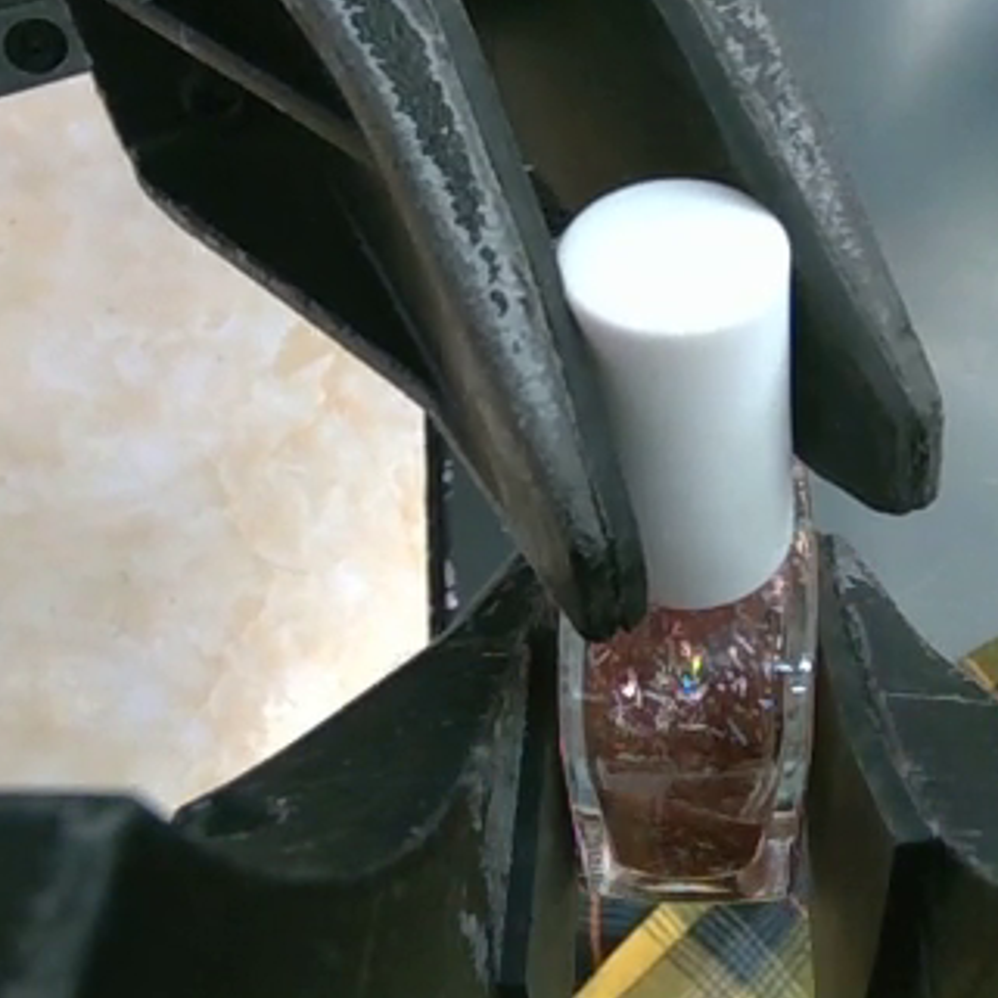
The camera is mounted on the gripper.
Question: Is the white cap at (x=669, y=256) lost if only the left half of the frame is kept?
Answer: Yes.

Question: Scrolling through this picture from its upper end, which of the bottle at (x=688, y=691) or the white cap at (x=669, y=256) do you come across first?
Answer: The white cap.

Question: Discarding the one that sits higher in the picture, which of the white cap at (x=669, y=256) or the bottle at (x=688, y=691) is kept?
Answer: The bottle.

